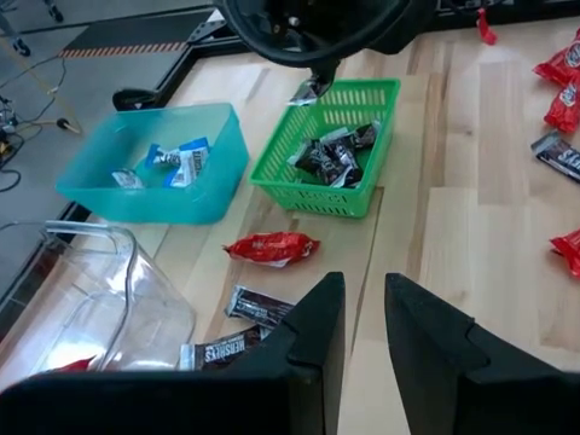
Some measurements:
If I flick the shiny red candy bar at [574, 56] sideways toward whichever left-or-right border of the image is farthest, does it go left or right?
Left.
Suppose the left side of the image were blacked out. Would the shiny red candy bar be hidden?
No.
